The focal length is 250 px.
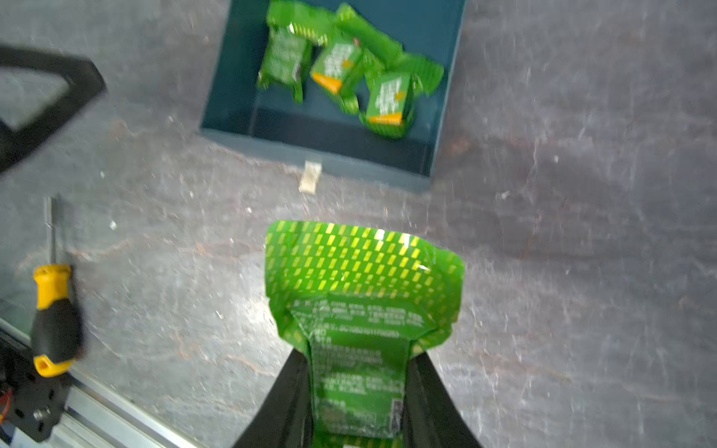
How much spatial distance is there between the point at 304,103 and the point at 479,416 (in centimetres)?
30.3

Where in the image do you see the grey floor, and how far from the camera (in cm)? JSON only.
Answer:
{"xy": [562, 252], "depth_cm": 20.1}

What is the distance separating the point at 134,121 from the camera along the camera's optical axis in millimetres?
293

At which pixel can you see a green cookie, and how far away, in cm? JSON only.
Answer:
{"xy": [360, 286], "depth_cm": 8.3}

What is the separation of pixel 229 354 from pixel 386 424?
8.81 inches

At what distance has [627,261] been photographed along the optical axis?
19.3 cm

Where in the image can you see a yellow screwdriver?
[53, 322]

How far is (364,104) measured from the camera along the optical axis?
0.239 m

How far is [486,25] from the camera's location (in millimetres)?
225

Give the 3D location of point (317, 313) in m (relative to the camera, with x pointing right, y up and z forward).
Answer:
(-0.011, -0.029, 0.081)

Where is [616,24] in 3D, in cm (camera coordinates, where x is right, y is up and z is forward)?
(21.7, 14.7, 20.6)

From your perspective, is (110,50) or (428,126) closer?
(428,126)

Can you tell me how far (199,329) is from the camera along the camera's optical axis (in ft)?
0.845

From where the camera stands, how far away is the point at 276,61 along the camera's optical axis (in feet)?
0.790

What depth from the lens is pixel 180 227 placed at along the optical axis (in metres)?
0.271

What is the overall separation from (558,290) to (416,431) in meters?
0.198

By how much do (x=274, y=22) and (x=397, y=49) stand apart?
0.125m

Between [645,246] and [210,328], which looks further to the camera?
[210,328]

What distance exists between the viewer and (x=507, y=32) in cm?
22.1

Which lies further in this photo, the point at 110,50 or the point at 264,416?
the point at 110,50
